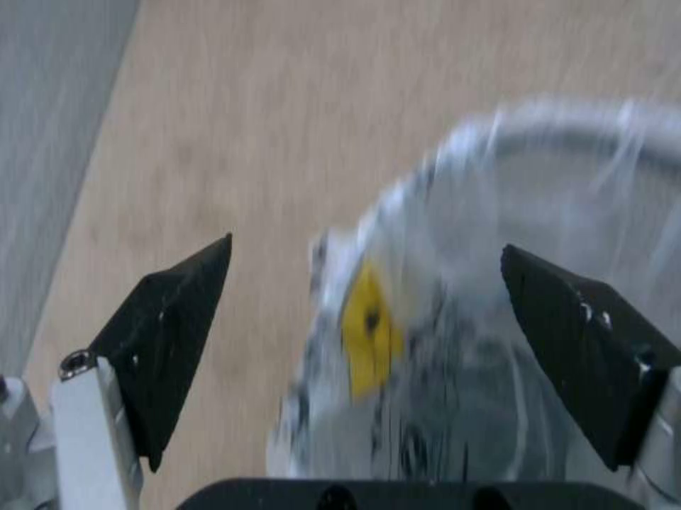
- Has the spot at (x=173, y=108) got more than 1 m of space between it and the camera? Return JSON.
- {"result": false}
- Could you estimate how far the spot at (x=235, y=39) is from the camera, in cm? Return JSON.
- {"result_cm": 71.4}
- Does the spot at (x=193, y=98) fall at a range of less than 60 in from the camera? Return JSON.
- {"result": true}
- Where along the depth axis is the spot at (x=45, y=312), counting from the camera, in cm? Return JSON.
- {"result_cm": 59.8}
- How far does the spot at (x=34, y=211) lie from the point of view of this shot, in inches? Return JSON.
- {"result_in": 25.2}
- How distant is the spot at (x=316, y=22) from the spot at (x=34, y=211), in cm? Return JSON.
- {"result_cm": 59.7}
